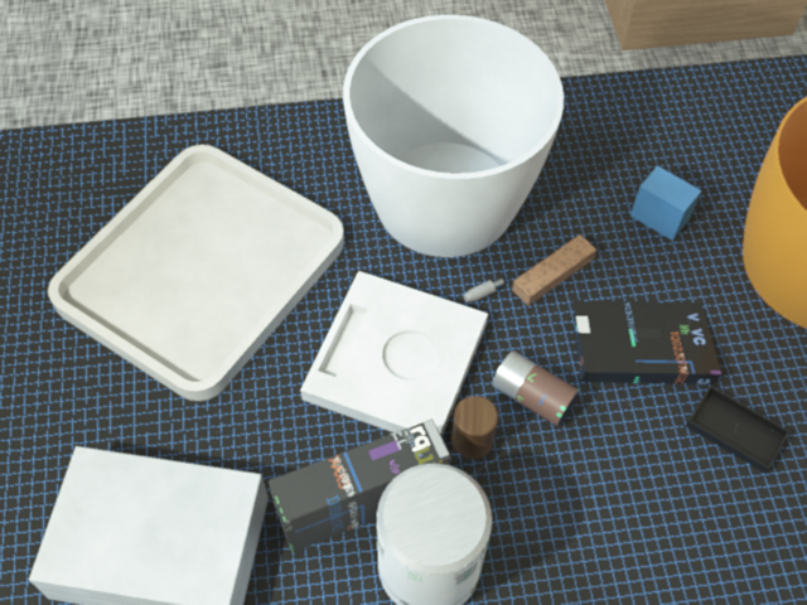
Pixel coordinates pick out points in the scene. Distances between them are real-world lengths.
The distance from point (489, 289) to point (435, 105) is 7.1 inches.
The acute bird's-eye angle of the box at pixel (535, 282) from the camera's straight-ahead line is 50°.
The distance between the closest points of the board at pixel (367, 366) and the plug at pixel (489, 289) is 0.5 inches.
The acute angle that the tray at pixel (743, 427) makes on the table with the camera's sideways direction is 35°.
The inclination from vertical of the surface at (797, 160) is 8°.
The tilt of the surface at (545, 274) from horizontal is 1°.
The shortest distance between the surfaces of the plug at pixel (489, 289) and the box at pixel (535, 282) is 0.3 inches.
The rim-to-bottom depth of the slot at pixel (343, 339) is 0.5 inches.
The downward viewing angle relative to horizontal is 58°.
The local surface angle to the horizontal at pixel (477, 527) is 1°.
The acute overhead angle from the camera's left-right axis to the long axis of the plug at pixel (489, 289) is 29°.
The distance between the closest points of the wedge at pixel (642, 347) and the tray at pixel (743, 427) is 0.2 inches.
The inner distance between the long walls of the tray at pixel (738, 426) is 1.4 inches.
